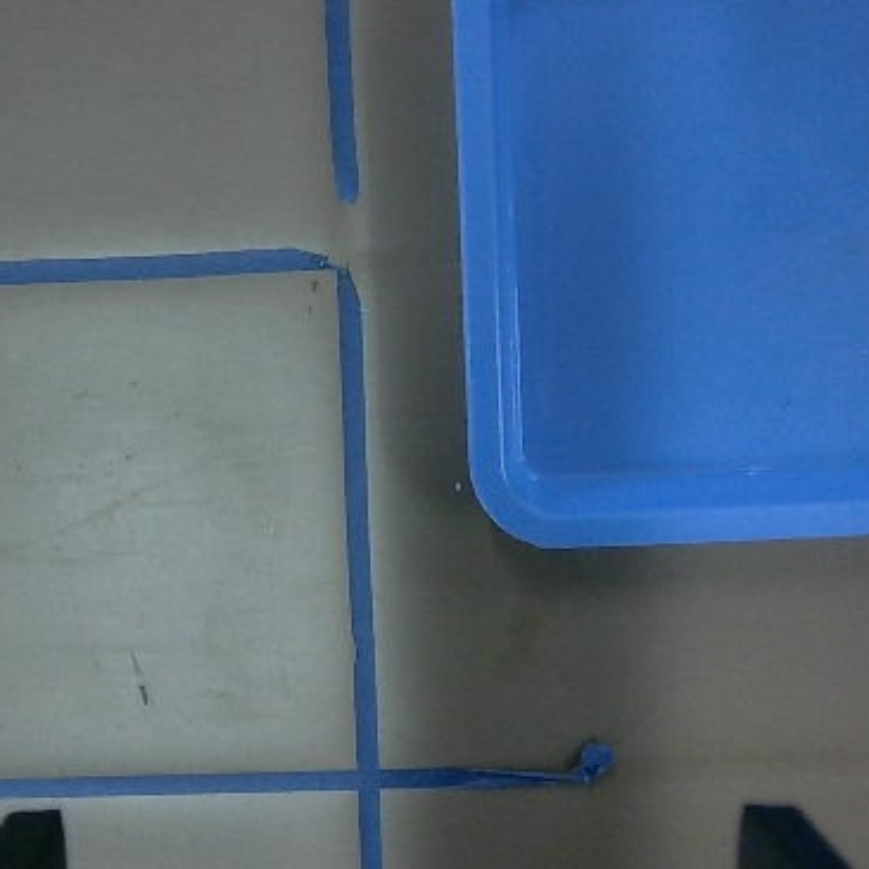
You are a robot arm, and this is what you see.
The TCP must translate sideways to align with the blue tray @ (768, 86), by 169 millimetres to the right.
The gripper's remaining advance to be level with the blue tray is 314 millimetres.
